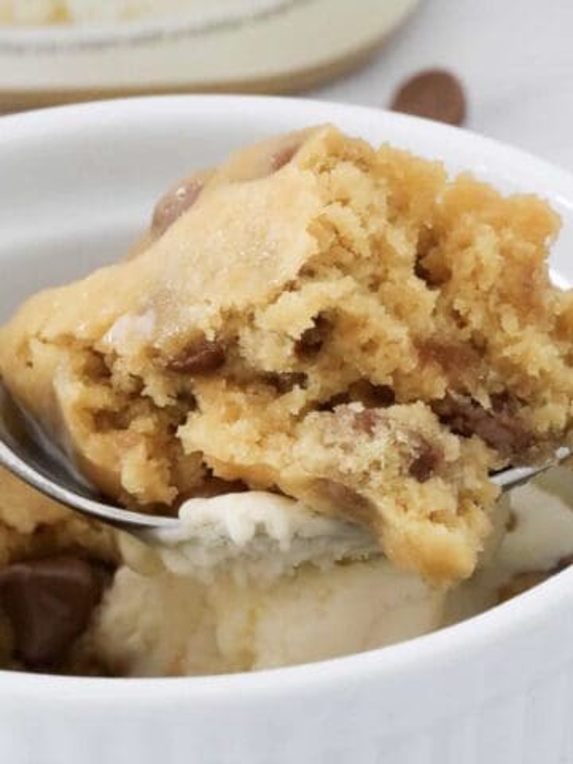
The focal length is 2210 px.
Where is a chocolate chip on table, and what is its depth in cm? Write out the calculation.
Position in the image: (432, 97)
Edges: (395, 93), (465, 101)
Size in pixels = √((465 - 395)² + (101 - 93)²) = 70 px
Real size ≈ 1.1 cm
Depth = focal length · real size / size in pixels = 2210 · 1.1 / 70 = 34.7 cm
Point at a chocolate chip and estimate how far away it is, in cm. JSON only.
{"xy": [486, 425], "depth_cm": 19.4}
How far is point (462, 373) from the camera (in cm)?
19.5
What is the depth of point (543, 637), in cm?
17.6
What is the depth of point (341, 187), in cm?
19.5
